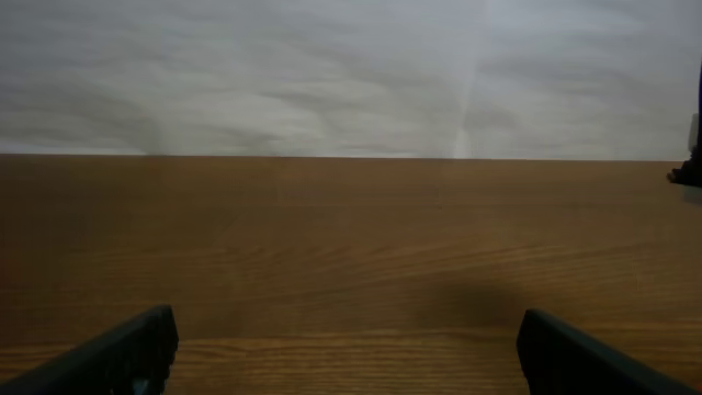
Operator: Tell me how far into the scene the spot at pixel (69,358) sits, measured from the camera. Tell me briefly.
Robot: 6.9 centimetres.
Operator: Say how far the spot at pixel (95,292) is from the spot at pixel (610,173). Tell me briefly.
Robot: Around 79.0 centimetres, point to point.
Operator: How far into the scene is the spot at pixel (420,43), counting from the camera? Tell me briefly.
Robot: The spot at pixel (420,43) sits about 55.6 centimetres away.
